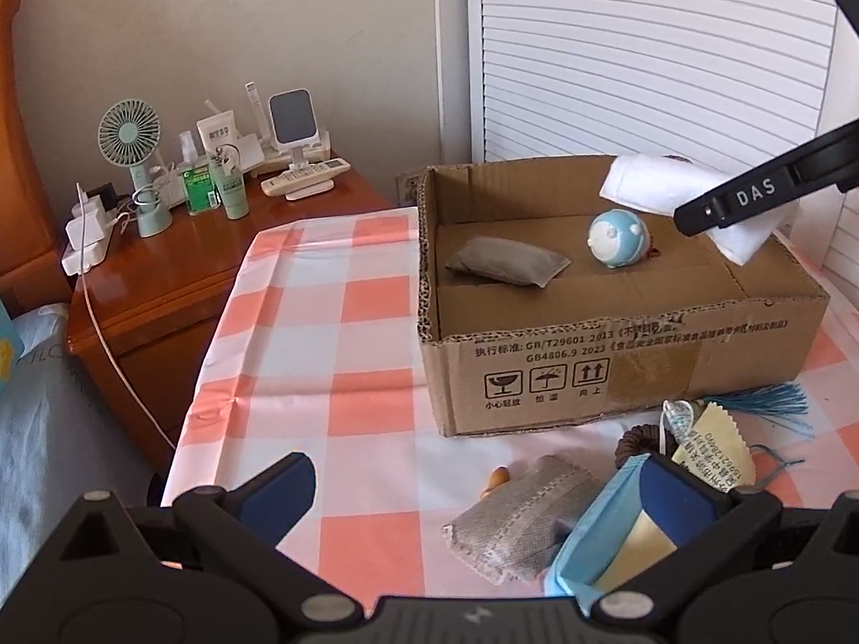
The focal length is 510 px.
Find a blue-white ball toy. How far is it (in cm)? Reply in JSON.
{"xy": [618, 240], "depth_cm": 37.4}
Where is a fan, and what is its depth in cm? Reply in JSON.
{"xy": [133, 154], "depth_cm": 58.1}
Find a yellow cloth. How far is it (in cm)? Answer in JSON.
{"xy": [715, 453], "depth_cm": 23.8}
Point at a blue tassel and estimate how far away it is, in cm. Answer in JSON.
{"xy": [766, 406], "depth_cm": 30.1}
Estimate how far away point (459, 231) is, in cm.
45.9
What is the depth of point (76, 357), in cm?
51.8
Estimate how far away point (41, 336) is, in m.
0.506
